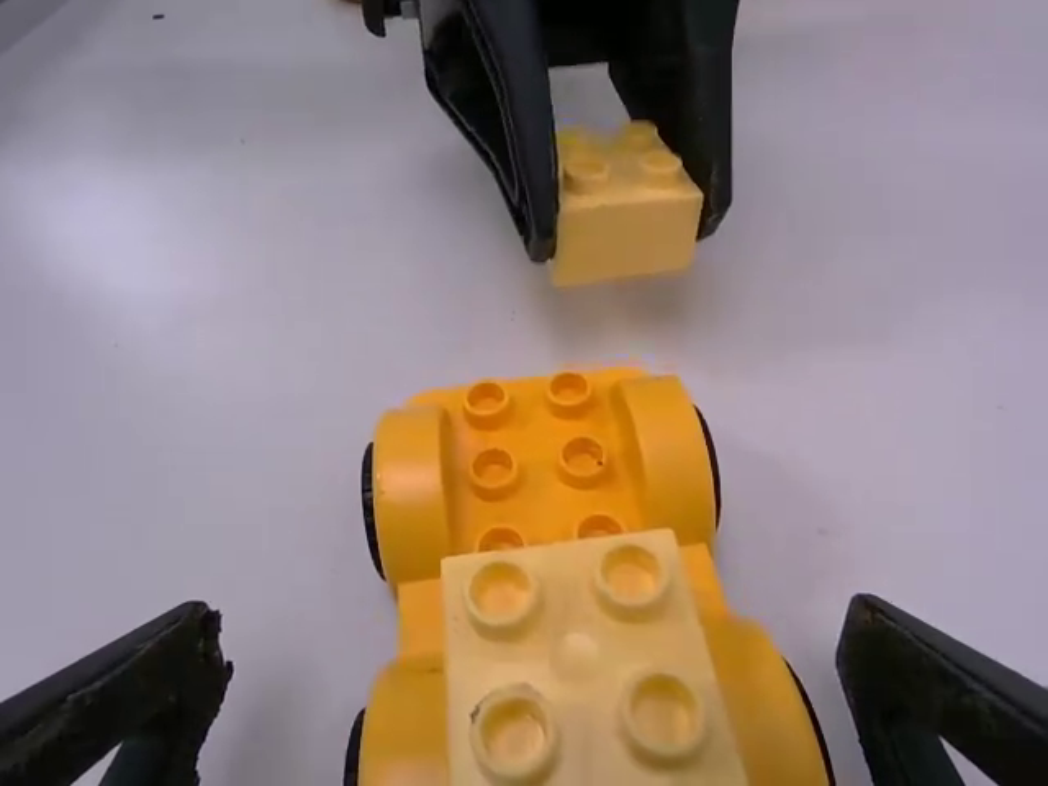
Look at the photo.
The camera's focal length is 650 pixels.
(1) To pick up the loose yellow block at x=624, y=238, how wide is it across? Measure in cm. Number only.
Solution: 3.0
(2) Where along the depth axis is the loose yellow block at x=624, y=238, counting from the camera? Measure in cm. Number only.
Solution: 13.8
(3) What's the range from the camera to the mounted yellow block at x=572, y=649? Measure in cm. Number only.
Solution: 7.6
